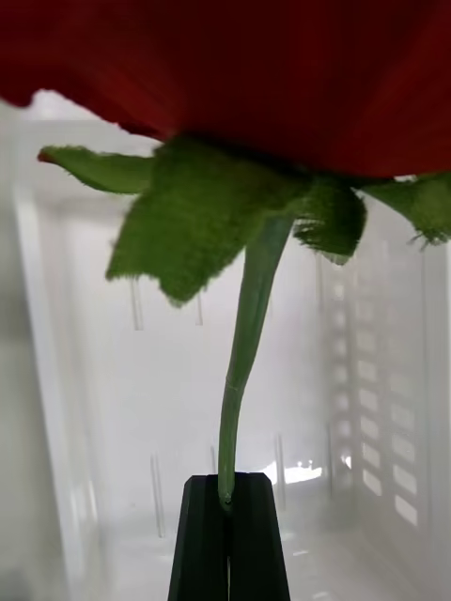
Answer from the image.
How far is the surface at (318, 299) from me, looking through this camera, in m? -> Approximately 0.318 m.
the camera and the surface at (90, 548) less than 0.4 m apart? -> Yes.
